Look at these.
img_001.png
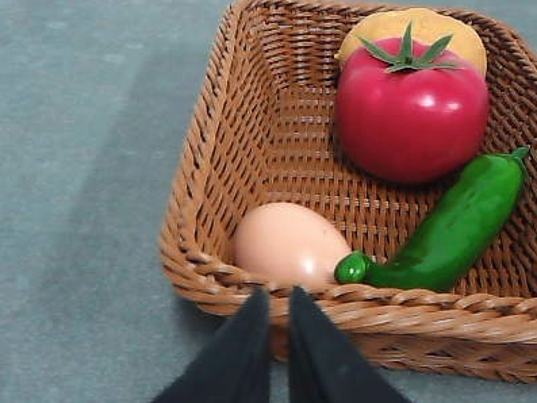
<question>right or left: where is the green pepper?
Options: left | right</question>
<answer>right</answer>
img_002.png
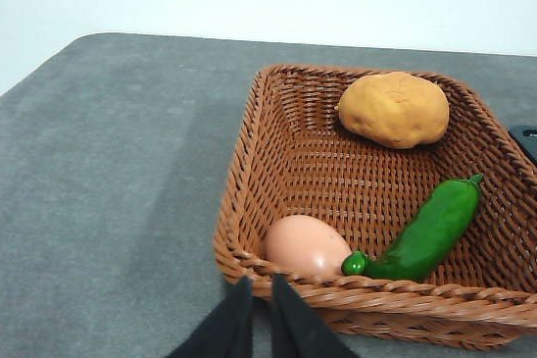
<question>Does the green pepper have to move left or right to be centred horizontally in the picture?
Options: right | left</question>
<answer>left</answer>
